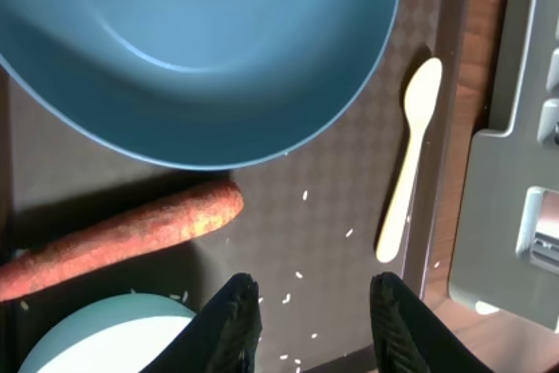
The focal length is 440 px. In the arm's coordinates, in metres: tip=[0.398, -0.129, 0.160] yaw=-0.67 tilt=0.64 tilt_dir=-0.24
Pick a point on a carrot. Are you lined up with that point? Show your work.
Carrot: pixel (106, 242)
Where the gripper would land if lowered straight down: (159, 172)
Offset right in the image: about -0.019 m
Offset up in the image: about -0.038 m
Image right, in the arm's axes = (cos(yaw), sin(yaw)) = (cos(-0.67), sin(-0.67)) = (0.784, -0.621)
Image up, in the arm's axes = (-sin(yaw), cos(yaw)) = (0.621, 0.784)
Move = offset right * image right + offset up * image up = -0.019 * (0.784, -0.621) + (-0.038) * (0.621, 0.784) = (-0.038, -0.018) m
New position = tip + move = (0.398, -0.129) + (-0.038, -0.018) = (0.360, -0.147) m
Distance to move = sqrt((-0.038)^2 + (-0.018)^2) = 0.042 m
Lined up (within 0.02 m)? 0.042 >= 0.02, so no
